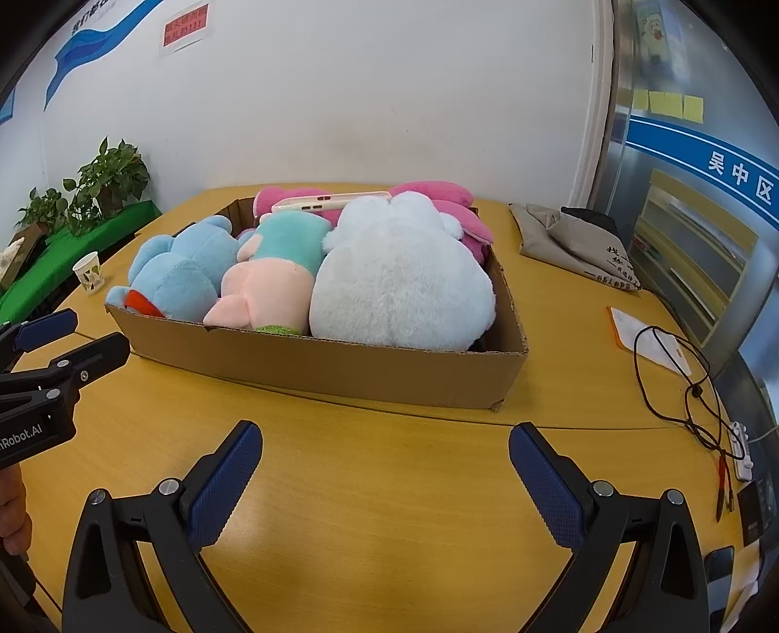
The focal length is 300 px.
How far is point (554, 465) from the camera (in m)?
0.07
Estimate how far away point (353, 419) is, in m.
0.26
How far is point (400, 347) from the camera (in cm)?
21.7
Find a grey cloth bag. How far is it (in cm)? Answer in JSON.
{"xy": [580, 244], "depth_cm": 52.5}
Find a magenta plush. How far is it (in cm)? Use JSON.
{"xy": [449, 195], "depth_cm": 38.7}
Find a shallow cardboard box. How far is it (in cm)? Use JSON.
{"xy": [341, 365], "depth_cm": 23.8}
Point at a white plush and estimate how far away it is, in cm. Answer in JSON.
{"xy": [399, 288], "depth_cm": 20.6}
